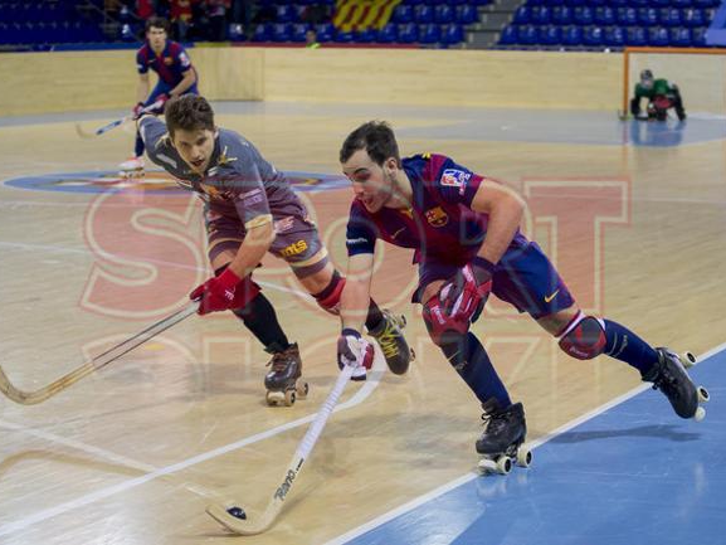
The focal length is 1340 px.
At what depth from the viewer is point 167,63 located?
48.5ft

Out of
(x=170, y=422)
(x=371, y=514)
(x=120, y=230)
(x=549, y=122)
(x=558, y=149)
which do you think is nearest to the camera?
(x=371, y=514)

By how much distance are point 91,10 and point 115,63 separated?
2.98m

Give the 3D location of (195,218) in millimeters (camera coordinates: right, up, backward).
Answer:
(-1513, 489, -12128)

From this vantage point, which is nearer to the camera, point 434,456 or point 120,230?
point 434,456

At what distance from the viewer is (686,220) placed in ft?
38.0

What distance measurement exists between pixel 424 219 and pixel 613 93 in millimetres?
19599

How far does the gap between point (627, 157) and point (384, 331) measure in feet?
35.5

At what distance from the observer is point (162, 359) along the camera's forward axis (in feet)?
23.6

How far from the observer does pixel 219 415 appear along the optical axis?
610 cm

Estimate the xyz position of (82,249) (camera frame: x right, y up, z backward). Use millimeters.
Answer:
(-2196, 177, -10493)

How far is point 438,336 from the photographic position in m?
5.15

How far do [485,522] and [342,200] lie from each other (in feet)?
28.1

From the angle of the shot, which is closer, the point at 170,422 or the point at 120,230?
the point at 170,422

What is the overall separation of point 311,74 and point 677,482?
885 inches

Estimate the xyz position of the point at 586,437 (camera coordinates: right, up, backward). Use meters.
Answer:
(0.94, -0.69, -5.66)

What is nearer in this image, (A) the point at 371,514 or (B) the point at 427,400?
(A) the point at 371,514

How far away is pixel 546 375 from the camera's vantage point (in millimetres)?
6761

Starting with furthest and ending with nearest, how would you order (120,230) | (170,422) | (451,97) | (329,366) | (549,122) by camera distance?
1. (451,97)
2. (549,122)
3. (120,230)
4. (329,366)
5. (170,422)

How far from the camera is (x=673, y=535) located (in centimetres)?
455

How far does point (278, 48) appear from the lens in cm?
2726

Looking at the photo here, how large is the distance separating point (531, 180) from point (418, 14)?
14.5 meters

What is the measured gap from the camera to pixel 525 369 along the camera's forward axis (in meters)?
6.90
